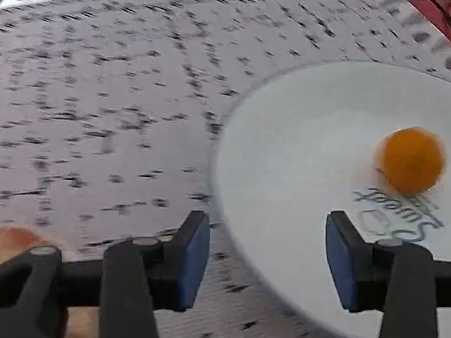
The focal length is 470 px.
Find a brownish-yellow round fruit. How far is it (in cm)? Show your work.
Pixel: (412, 161)
Edge pixels: (385, 178), (439, 142)
Span in the image = √((439 - 385)² + (178 - 142)²) = 65 px
Real span ≈ 3.8 cm
Distance from the camera = focal length × real span / span in the image = 470 × 3.8 / 65 = 27.5 cm
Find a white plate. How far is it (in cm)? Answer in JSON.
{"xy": [297, 149], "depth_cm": 27.8}
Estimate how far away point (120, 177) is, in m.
0.260
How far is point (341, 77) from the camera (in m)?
0.306
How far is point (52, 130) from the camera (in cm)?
28.1
